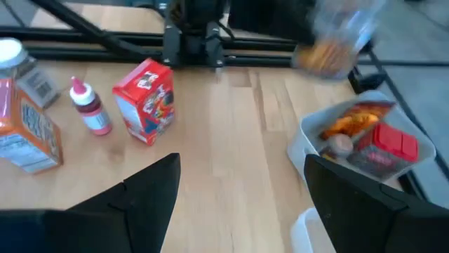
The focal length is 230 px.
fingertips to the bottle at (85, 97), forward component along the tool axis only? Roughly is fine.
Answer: around 204 mm
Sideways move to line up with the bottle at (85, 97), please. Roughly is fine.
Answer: left 198 mm
